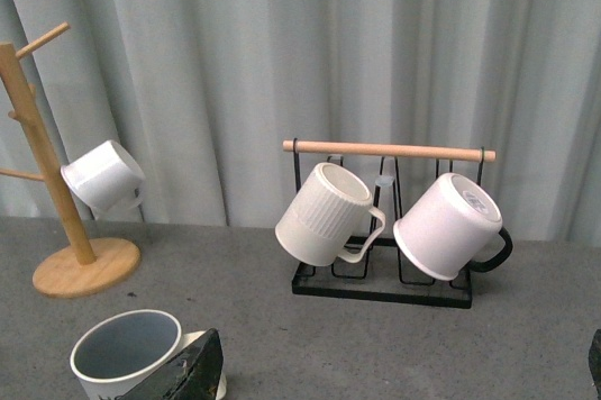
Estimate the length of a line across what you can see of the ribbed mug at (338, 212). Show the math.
Actual span ≈ 11.7 cm
Opposite edges: (305, 263), (360, 180)
Apparent span = sqrt((360 - 305)^2 + (263 - 180)^2) = 100 px
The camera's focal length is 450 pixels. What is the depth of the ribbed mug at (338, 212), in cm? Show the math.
Distance from the camera = focal length * actual span / apparent span = 450 * 11.7 / 100 = 52.6 cm
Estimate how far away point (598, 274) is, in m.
0.611
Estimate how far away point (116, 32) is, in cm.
59.1
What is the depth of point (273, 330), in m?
0.511
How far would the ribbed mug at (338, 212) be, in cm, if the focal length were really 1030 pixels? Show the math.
Distance from the camera = focal length * actual span / apparent span = 1030 * 11.7 / 100 = 120.5 cm
